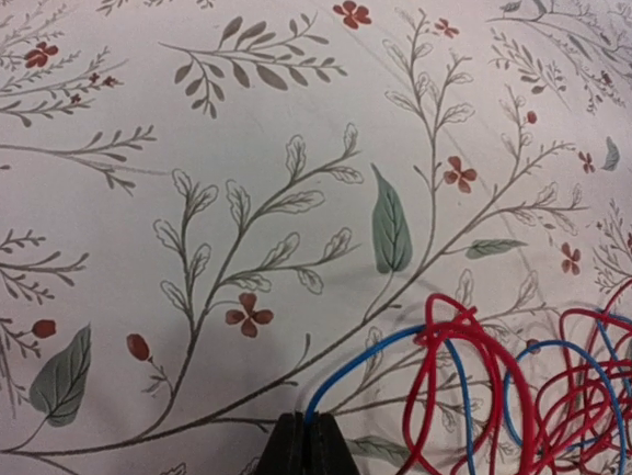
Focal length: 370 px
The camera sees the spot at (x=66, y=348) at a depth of 9 centimetres.
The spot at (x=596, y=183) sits 15 centimetres from the camera.
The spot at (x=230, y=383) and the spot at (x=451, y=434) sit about 7 centimetres from each other.
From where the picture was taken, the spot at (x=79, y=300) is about 9 centimetres away.
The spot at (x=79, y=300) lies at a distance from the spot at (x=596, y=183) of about 22 centimetres.
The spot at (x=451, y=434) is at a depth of 10 centimetres.
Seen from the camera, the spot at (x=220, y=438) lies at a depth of 9 centimetres.
